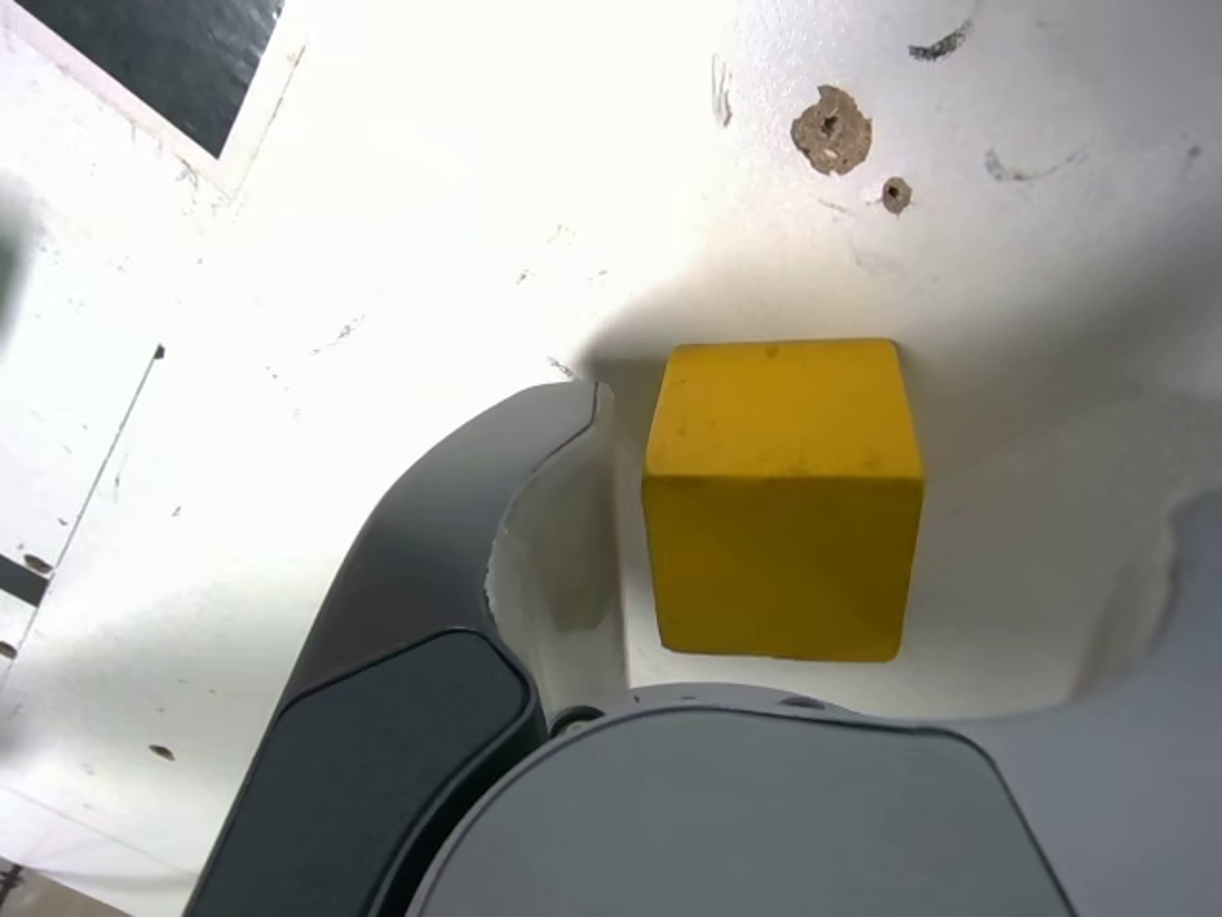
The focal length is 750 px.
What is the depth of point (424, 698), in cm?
6.8
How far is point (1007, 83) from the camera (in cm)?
10.6
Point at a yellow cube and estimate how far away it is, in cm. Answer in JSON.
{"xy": [783, 486], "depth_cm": 10.6}
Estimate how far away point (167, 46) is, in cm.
12.5
